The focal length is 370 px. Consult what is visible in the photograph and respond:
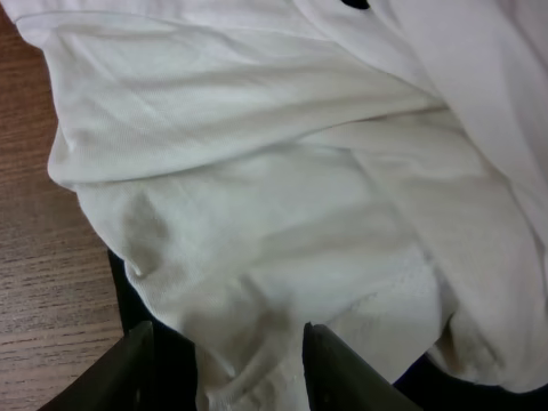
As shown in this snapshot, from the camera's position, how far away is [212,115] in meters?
0.12

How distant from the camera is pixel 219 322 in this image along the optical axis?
0.11m

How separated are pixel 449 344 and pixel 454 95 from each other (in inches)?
2.78

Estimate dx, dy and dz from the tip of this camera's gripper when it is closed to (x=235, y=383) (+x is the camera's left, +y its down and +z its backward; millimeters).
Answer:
(2, 18, -14)

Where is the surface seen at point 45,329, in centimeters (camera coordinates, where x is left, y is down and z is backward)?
(8.5, 4.6, -12.9)

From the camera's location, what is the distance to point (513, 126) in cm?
10.7

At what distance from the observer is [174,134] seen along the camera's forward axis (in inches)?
4.60

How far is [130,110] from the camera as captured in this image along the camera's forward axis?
119mm

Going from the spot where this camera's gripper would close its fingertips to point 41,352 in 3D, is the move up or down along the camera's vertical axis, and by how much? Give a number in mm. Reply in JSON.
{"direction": "down", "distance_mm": 19}

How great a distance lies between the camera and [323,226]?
0.372ft

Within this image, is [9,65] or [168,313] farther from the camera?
[9,65]

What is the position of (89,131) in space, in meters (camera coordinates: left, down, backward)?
(0.061, -0.025, -0.118)

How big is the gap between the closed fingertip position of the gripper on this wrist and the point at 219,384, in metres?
0.02

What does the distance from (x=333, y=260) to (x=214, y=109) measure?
2.38 inches

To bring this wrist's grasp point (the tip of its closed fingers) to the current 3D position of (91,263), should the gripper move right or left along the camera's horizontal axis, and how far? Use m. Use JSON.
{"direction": "left", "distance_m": 0.059}

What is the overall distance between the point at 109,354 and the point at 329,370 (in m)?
0.04

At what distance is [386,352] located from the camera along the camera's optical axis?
0.11 m

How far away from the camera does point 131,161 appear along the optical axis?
0.378 ft

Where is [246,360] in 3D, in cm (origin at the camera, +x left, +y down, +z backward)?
(0.8, 4.6, -10.9)

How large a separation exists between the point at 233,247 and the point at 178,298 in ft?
0.07

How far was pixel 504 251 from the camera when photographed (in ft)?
0.34

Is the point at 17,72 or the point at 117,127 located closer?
the point at 117,127

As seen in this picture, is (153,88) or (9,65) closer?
(153,88)

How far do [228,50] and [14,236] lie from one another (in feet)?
0.35

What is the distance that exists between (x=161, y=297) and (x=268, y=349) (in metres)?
0.04
